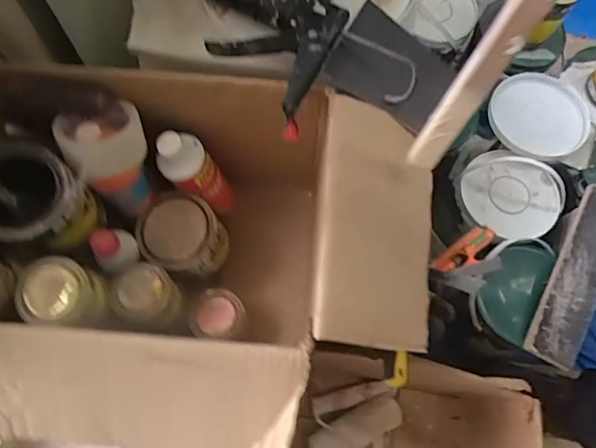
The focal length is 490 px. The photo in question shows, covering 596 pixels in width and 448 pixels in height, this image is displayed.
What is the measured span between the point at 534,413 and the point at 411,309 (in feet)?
1.111

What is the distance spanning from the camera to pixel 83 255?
602 millimetres

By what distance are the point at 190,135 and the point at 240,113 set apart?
7.5 cm

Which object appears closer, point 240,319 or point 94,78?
point 94,78

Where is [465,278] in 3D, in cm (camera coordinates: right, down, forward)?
(20.3, 6.6, 59.5)

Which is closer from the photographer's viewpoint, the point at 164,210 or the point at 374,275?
the point at 374,275

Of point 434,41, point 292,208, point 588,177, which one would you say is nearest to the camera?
point 292,208

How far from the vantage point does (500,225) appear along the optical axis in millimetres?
847

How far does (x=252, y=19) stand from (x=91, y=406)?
467mm

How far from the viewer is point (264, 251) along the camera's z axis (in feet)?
2.645

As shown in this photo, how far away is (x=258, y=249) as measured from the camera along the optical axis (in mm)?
801

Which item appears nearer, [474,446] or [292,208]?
[292,208]

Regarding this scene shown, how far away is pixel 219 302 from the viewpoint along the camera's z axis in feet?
2.169

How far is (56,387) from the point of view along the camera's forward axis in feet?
1.600

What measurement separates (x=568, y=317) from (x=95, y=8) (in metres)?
0.989

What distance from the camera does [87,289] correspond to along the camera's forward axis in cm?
51.8

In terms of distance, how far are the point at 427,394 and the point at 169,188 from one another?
63.2 centimetres

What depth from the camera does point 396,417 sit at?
88.5cm

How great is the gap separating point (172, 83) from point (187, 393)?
33.6cm

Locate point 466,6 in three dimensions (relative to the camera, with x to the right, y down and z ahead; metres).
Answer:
(0.370, -0.478, 1.082)

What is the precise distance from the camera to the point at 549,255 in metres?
0.837

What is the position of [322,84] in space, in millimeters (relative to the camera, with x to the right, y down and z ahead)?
(27, -155, 550)

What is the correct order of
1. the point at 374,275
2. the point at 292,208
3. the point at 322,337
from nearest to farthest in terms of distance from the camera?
the point at 322,337, the point at 374,275, the point at 292,208
